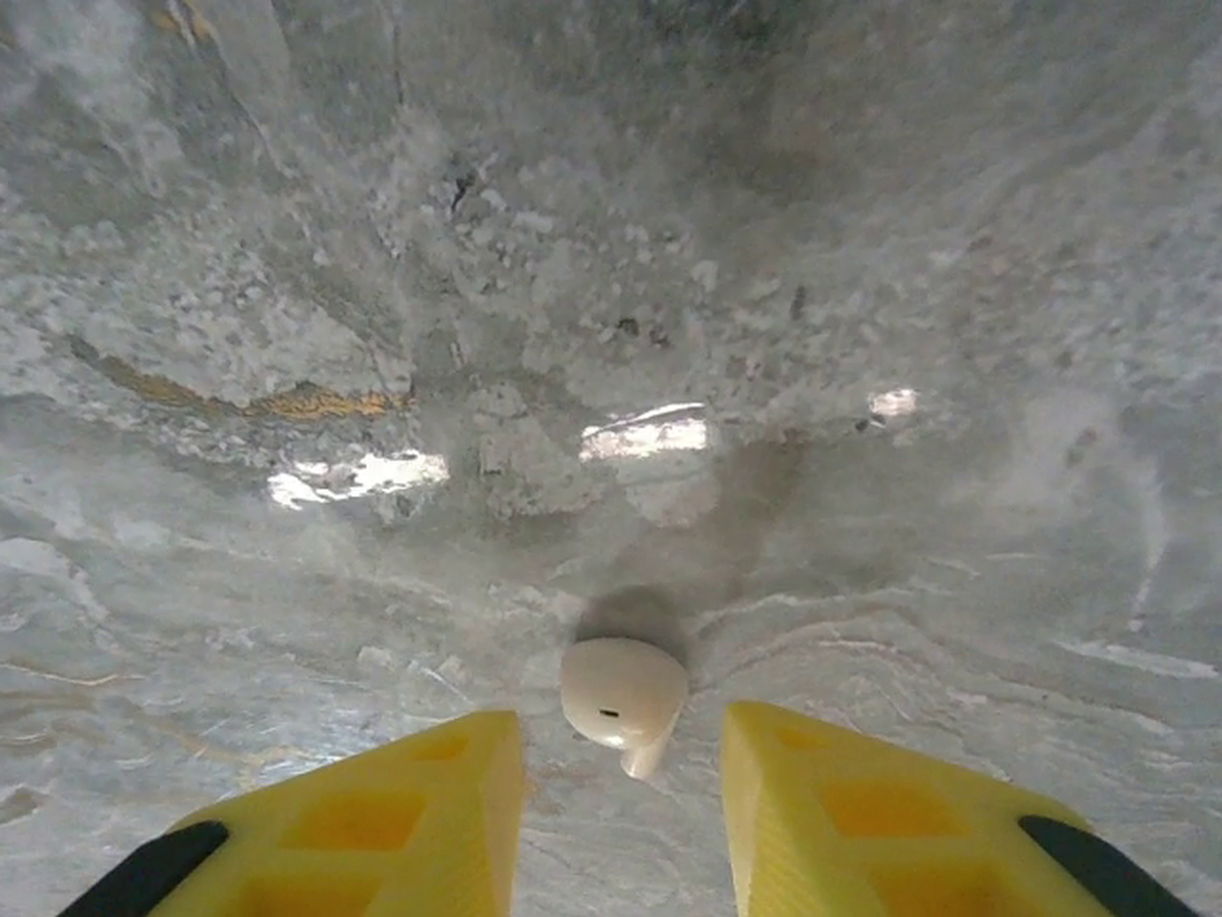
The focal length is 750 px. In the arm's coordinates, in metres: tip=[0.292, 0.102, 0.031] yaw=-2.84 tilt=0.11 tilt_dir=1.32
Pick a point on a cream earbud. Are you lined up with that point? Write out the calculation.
Cream earbud: at (621, 686)
Where the gripper would land: (626, 680)
Error right in the picture ≈ -0.001 m
Error up in the picture ≈ -0.002 m
Picture right, in the arm's axes = (cos(yaw), sin(yaw)) = (cos(-2.84), sin(-2.84)) = (-0.955, -0.297)
Picture up, in the arm's axes = (-sin(yaw), cos(yaw)) = (0.297, -0.955)
Move = error right × picture right + error up × picture up = -0.001 × (-0.955, -0.297) + (-0.002) × (0.297, -0.955) = (0.000, 0.002) m
Goal = tip + move = (0.292, 0.102) + (0.000, 0.002) = (0.292, 0.104) m
Length of the move = √(0.000² + 0.002²) = 0.002 m
Lined up (within 0.02 m)? 0.002 < 0.02, so yes
